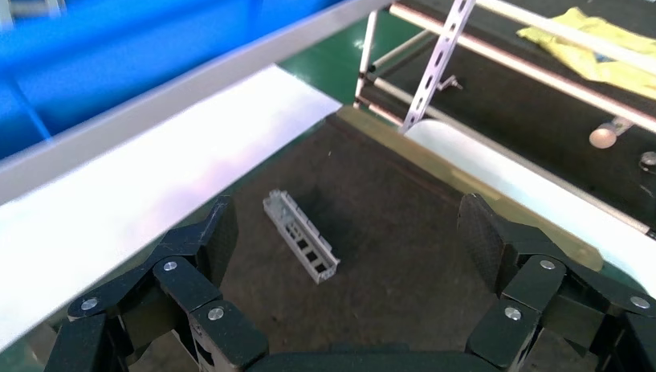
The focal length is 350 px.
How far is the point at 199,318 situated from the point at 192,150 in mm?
607

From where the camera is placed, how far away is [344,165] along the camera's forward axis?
53.2 cm

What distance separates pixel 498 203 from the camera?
1.669ft

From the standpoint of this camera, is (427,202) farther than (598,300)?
Yes

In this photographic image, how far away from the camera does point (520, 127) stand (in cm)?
132.8

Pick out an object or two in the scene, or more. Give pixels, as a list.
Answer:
- container (178, 39)

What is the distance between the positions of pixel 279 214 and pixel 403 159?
21.6cm

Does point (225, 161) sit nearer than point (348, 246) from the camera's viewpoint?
No

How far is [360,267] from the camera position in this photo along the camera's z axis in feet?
1.42

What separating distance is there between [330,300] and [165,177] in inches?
14.64

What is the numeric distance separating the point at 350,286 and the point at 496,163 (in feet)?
1.27

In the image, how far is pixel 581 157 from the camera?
129.4 centimetres

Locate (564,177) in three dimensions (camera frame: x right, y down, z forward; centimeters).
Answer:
(82.2, -2.8, 121.1)

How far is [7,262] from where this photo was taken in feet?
1.55

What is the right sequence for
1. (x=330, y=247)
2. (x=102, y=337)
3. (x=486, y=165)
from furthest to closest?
(x=486, y=165)
(x=330, y=247)
(x=102, y=337)

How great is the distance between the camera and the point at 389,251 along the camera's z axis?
1.475ft

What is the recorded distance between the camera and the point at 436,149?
0.63 m

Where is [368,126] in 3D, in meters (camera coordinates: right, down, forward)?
(0.067, -0.098, 0.579)
